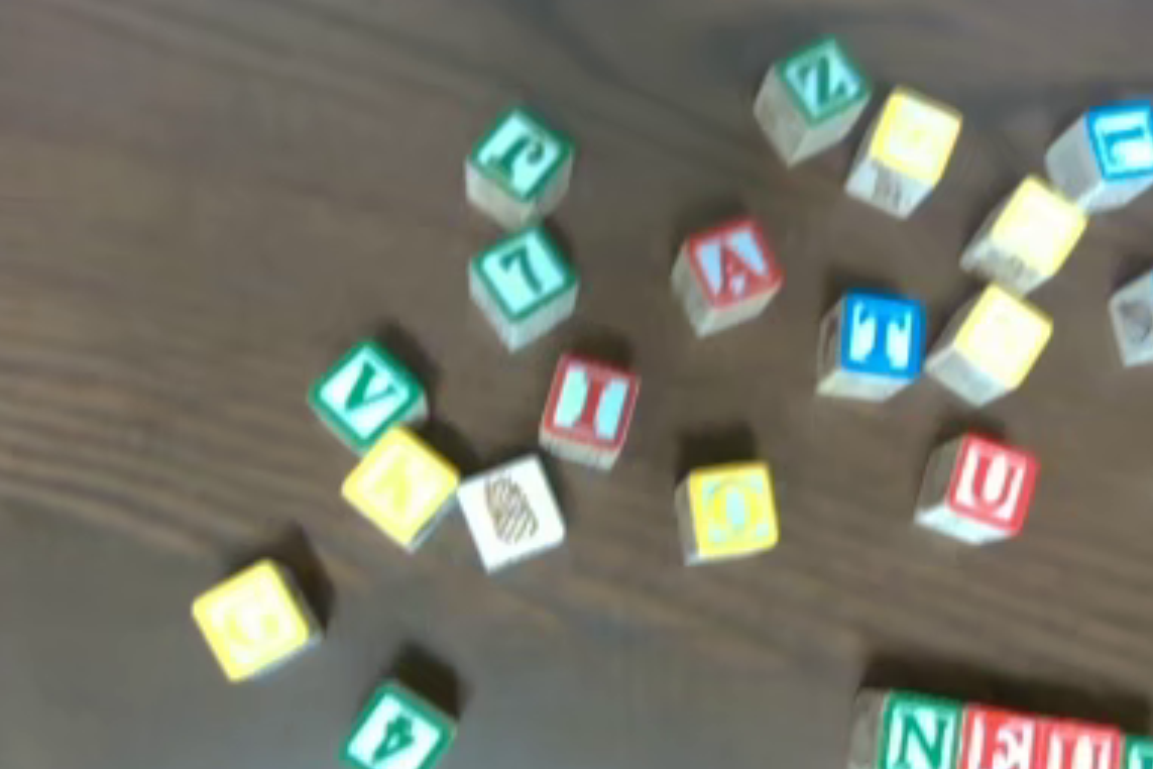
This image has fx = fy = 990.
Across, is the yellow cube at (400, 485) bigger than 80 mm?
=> nope
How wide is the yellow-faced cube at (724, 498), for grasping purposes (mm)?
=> roughly 35 mm
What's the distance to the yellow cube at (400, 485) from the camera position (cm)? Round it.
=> roughly 34 cm
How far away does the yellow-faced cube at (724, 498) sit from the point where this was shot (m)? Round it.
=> roughly 0.35 m
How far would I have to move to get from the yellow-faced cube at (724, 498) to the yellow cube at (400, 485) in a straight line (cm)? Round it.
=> roughly 11 cm
